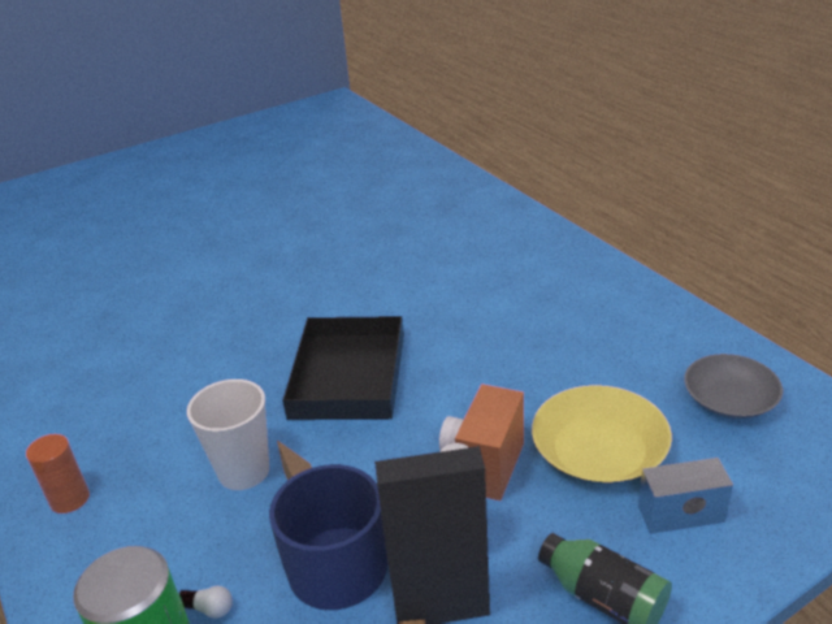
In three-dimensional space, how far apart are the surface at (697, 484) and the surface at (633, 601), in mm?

145

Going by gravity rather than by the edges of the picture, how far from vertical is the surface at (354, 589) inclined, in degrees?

3

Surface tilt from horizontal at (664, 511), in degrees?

90

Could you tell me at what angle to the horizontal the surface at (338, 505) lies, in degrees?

88

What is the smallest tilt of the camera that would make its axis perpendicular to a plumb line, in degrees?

35

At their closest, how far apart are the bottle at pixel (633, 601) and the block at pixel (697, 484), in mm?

64

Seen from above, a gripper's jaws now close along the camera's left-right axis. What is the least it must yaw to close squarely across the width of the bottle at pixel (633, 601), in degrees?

47

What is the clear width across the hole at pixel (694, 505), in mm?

23

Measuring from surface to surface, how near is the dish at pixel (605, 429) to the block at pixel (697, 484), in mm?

13

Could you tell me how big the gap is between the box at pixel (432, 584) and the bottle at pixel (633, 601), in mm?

52

